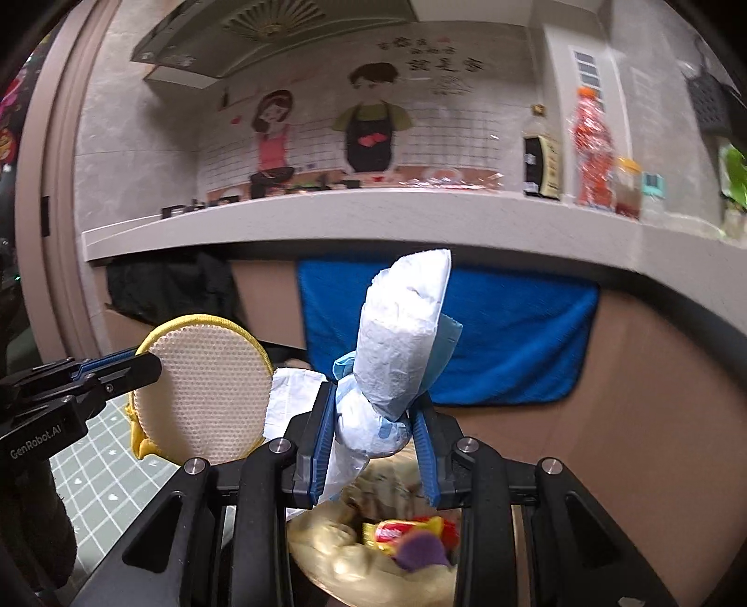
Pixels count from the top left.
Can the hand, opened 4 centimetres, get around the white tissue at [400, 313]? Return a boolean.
true
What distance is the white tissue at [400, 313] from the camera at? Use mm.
approx. 83 millimetres
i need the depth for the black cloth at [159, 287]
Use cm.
approx. 45.9 centimetres
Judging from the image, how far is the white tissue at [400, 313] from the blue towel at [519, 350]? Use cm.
approx. 26.6 centimetres
